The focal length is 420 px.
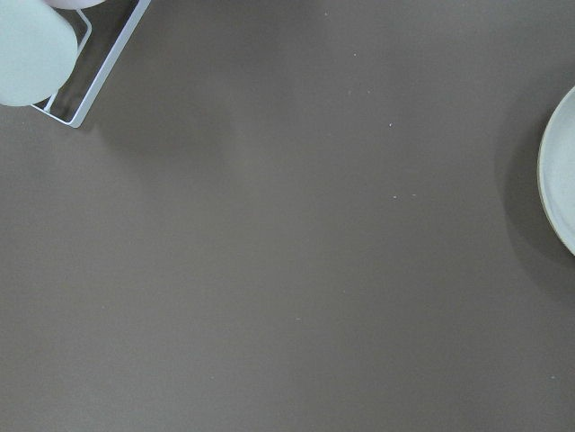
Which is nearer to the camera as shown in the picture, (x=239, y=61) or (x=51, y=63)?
(x=51, y=63)

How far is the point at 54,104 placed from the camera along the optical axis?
1.211 ft

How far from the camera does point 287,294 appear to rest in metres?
0.38

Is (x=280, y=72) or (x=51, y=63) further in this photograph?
(x=280, y=72)

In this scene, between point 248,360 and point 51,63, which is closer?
point 51,63

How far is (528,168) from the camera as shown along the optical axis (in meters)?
0.38

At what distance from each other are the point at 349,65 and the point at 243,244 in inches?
7.43

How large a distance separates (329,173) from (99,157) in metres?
0.21

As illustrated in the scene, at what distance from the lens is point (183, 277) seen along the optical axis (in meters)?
0.38

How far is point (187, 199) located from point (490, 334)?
302 millimetres

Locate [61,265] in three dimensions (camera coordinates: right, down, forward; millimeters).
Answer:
(-202, 42, 373)

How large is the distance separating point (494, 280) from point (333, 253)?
0.15m

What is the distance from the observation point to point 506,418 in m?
0.38

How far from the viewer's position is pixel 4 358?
0.37 meters

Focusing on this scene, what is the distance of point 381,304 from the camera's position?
1.245 feet

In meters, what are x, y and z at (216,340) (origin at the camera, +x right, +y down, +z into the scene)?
(-0.064, 0.110, 0.376)

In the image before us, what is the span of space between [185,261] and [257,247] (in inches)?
2.59

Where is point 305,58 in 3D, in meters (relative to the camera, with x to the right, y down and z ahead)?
(0.015, -0.145, 0.378)

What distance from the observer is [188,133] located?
14.80 inches

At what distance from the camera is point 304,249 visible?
37.8 centimetres

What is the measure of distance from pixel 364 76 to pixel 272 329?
24.3 centimetres
